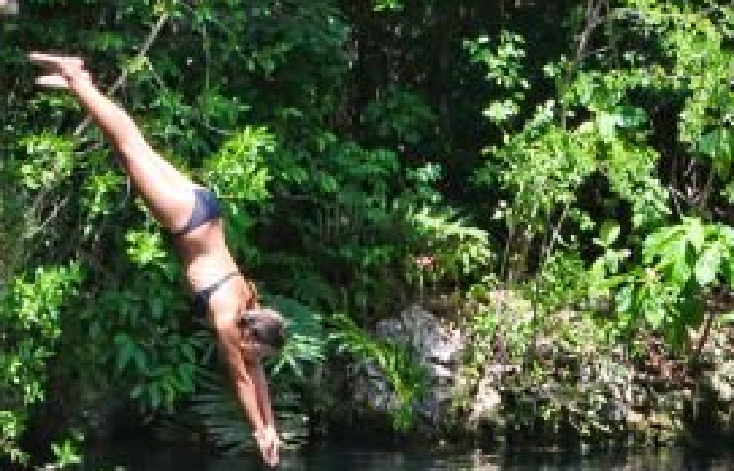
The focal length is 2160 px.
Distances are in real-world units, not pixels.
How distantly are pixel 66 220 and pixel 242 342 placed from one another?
4899 millimetres

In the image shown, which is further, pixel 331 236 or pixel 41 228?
pixel 331 236

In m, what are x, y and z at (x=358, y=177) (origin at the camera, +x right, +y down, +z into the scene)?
(-0.07, -0.52, 19.42)

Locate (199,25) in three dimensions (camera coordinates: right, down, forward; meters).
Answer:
(-1.32, -1.65, 17.26)

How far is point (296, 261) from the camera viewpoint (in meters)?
19.4

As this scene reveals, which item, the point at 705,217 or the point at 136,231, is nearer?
the point at 136,231

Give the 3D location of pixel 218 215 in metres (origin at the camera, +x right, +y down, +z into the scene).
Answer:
(-0.89, -0.12, 13.12)

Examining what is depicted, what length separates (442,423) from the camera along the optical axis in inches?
745

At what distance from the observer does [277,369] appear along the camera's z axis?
18.3 metres

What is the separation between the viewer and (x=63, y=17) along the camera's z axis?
696 inches

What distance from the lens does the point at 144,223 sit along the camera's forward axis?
17180mm

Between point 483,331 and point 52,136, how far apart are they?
4.37 metres

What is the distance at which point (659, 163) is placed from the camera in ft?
71.8

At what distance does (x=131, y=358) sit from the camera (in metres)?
17.7

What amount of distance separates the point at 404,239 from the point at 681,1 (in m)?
3.46

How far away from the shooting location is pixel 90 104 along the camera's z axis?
12608 millimetres

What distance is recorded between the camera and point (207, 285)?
13.0m

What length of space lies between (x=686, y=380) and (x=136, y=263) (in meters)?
5.22

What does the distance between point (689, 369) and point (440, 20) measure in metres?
4.39

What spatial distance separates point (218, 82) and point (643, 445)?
16.2 feet
